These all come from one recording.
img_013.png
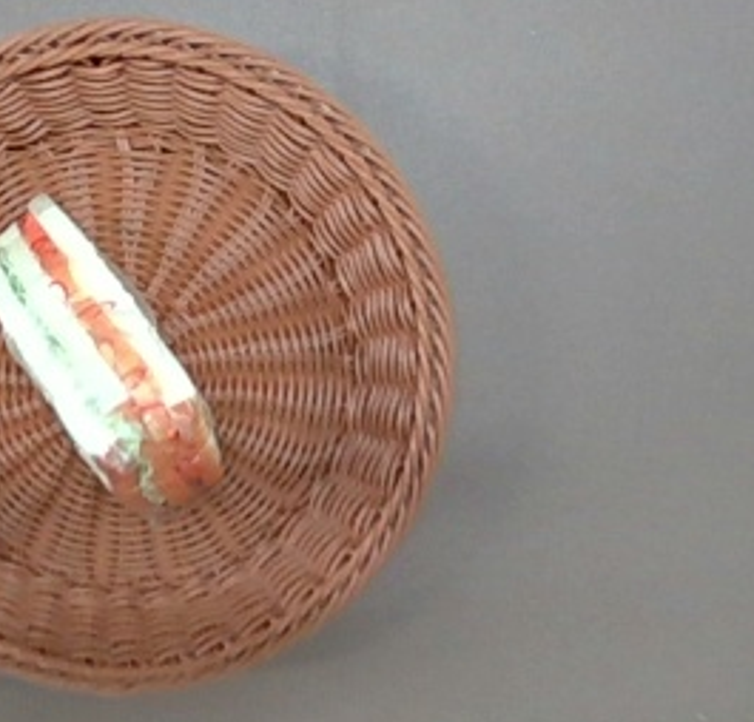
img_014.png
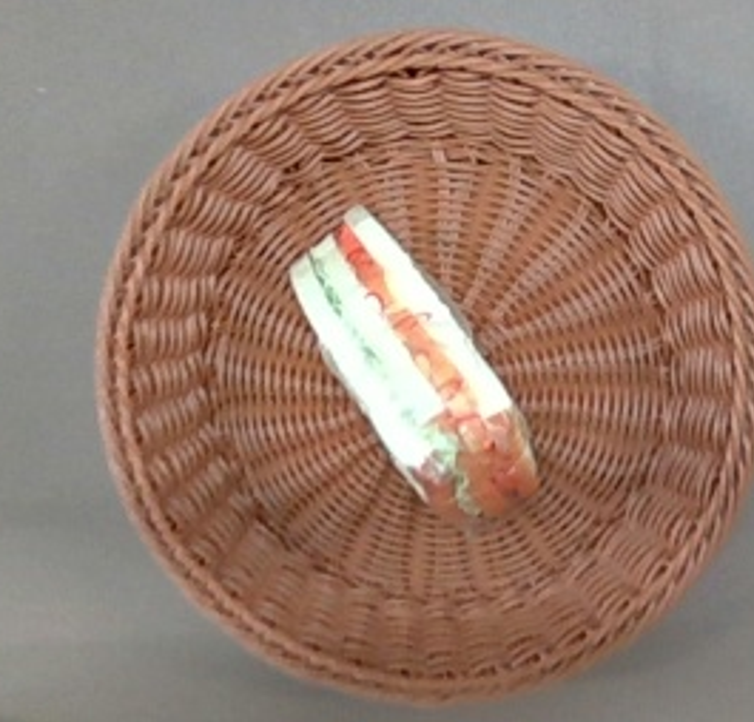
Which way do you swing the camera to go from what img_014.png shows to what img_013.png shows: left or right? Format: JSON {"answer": "right"}
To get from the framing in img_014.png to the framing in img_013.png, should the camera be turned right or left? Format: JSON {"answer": "right"}
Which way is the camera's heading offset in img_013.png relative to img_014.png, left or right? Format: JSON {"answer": "right"}
